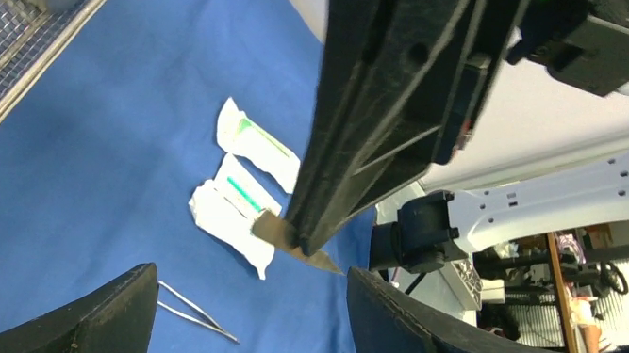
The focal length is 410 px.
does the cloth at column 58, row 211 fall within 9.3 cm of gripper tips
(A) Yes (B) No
B
